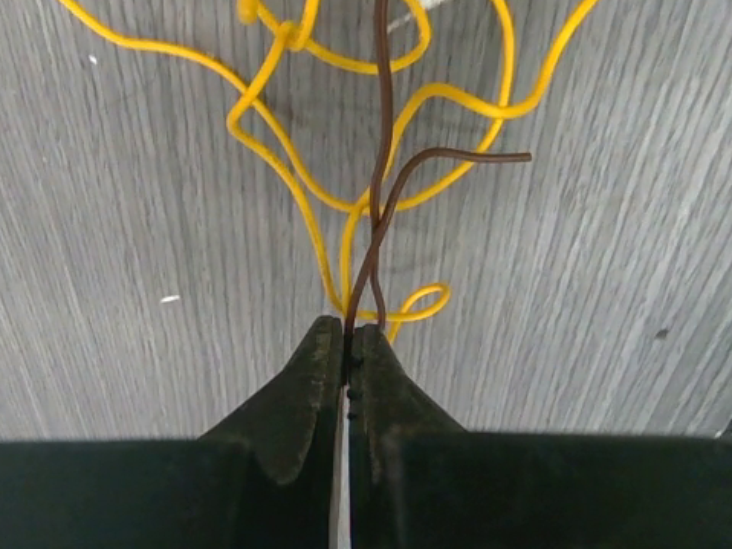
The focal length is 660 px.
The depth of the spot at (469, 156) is 151 mm.
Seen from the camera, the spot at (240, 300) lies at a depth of 197 mm.
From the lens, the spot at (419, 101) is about 145 mm away.
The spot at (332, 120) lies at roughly 153 mm from the camera.
